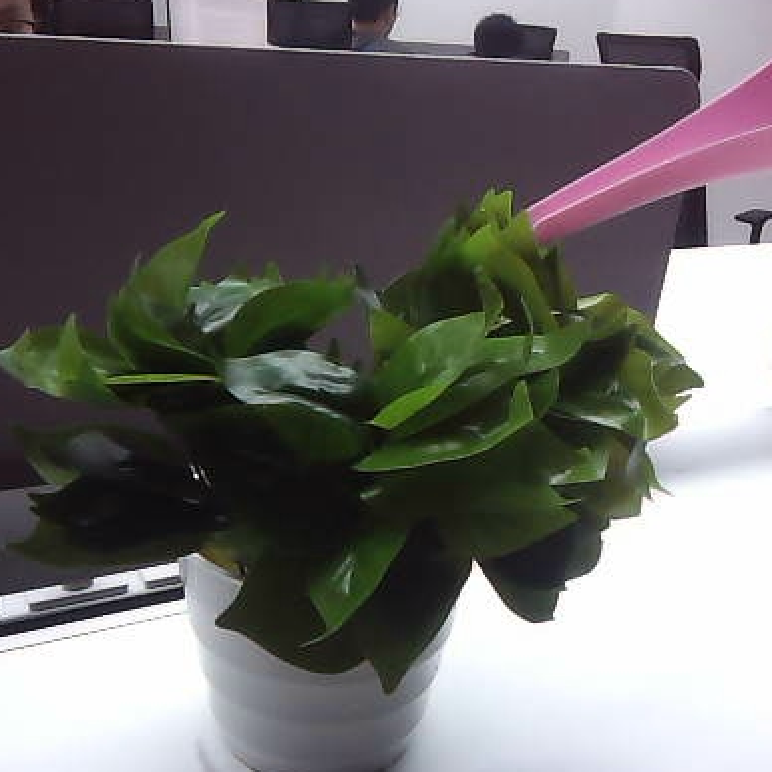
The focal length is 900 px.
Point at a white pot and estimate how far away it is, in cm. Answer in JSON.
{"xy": [299, 725], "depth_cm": 44.9}
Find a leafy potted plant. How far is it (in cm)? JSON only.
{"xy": [335, 494], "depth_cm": 32.4}
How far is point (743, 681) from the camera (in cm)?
57.2
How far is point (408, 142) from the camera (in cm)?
69.2
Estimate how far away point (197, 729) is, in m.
0.510
